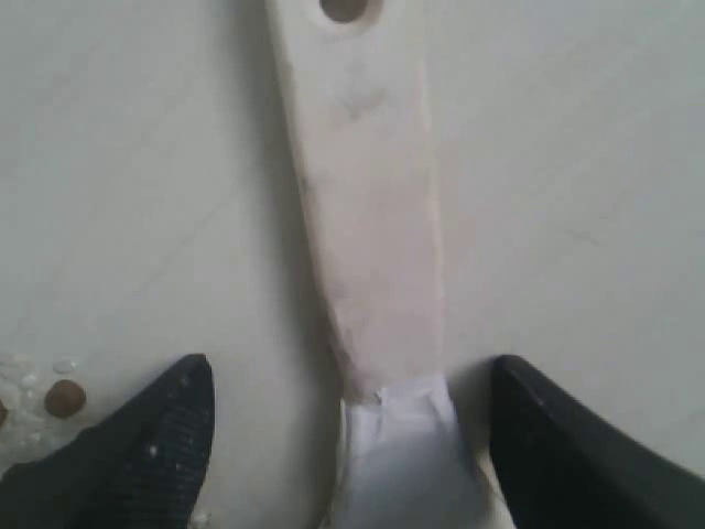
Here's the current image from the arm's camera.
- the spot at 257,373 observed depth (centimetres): 12.0
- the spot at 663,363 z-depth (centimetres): 12.1
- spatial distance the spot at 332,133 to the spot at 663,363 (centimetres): 8.9
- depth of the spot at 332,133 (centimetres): 9.8
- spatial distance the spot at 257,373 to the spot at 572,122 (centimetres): 8.4
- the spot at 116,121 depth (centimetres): 10.5
